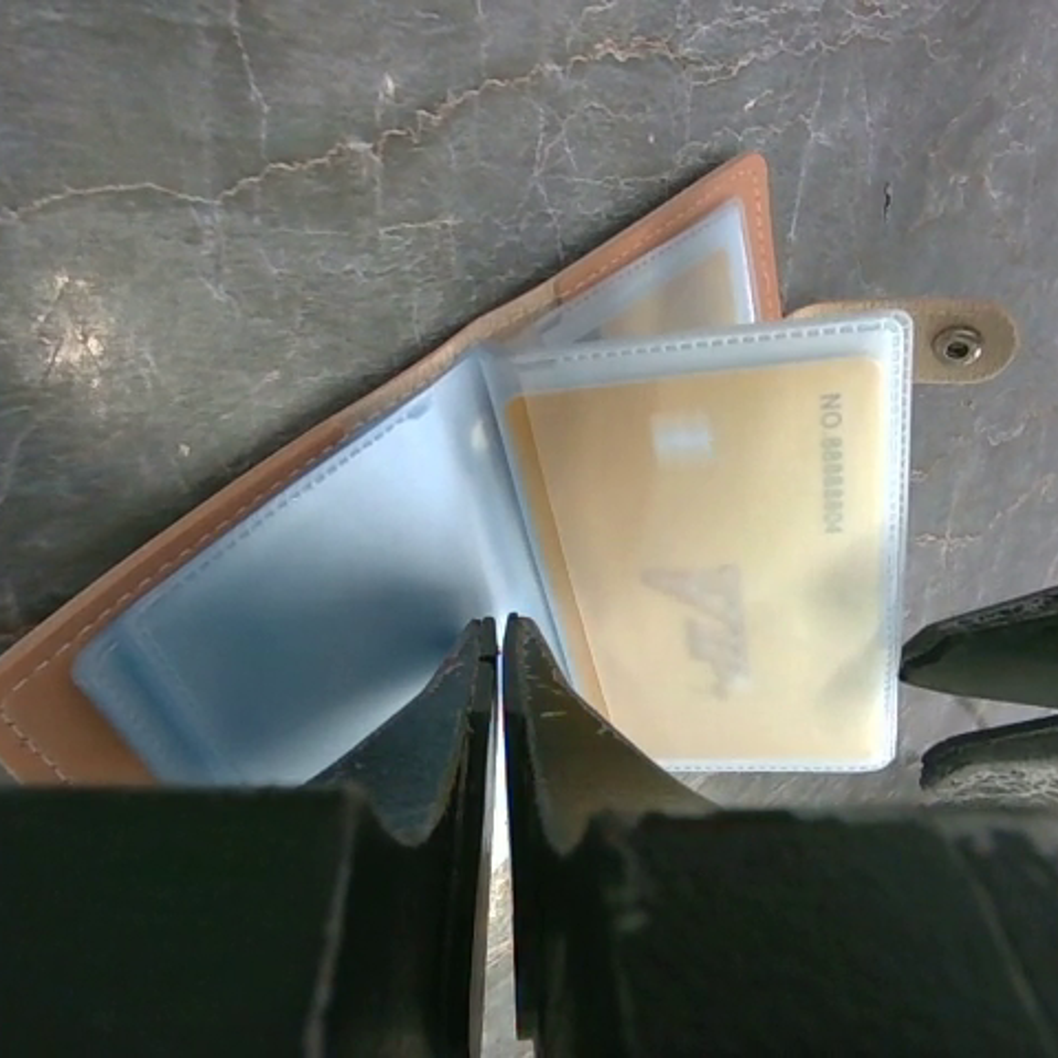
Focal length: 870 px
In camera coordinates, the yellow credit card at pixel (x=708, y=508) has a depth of 13.6 cm.
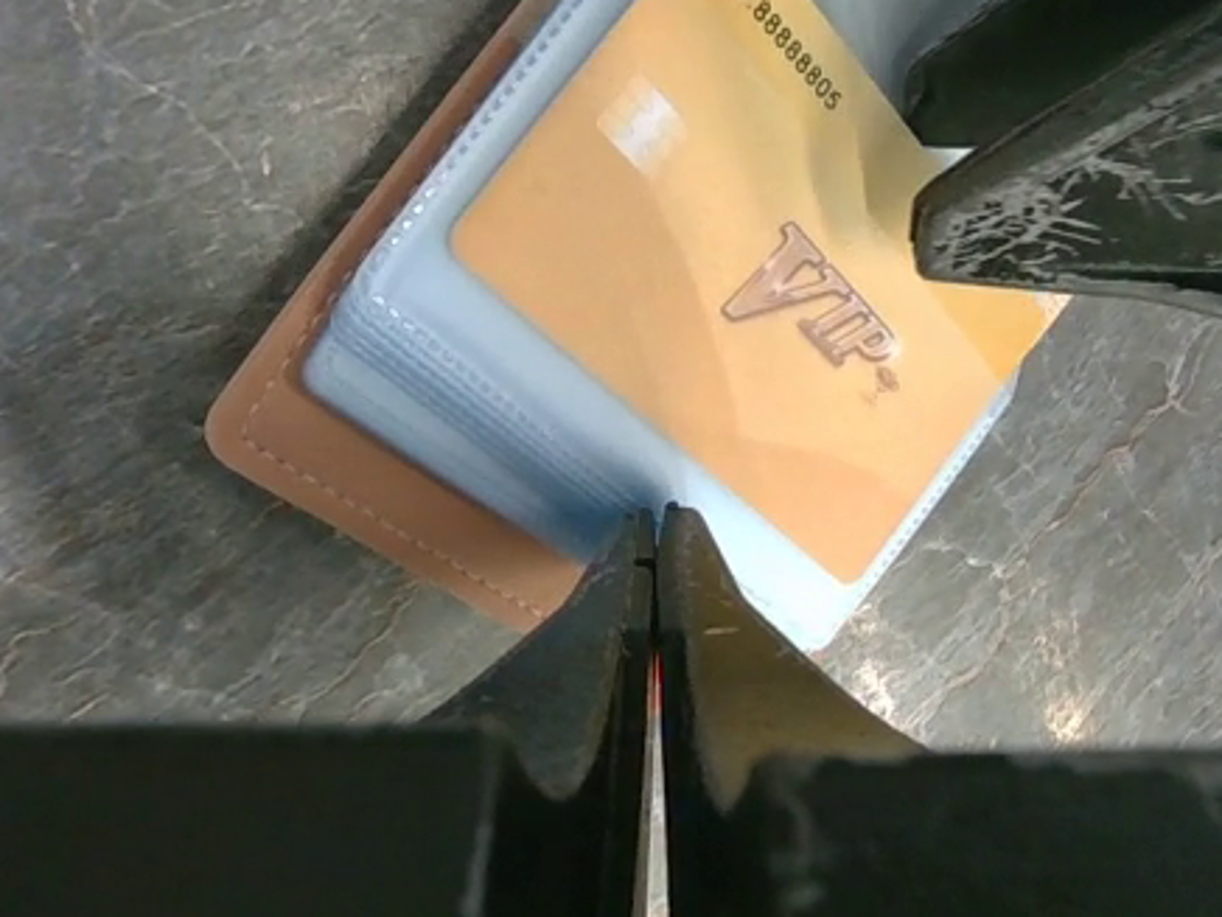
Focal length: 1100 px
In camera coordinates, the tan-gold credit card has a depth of 13.8 cm.
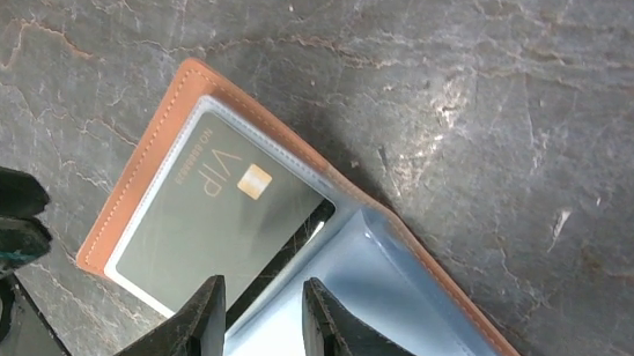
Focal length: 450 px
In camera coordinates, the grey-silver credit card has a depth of 16.1 cm.
